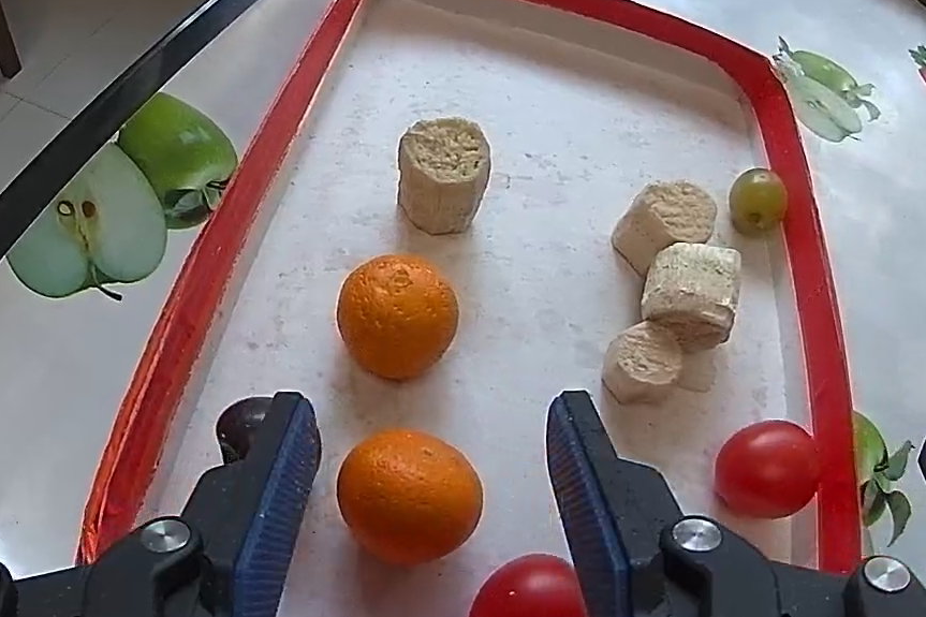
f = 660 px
Toward the orange at (406, 485), the red-rimmed tray at (476, 26) needs a camera-frame move of 3 cm to the left, 16 cm down and 16 cm back.
the pale cylindrical chunk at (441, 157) is the destination; in depth from the camera, the red-rimmed tray at (476, 26) goes closer
For the orange at (406, 485) versus the pale cylindrical chunk in the camera frame, the vertical direction is down.
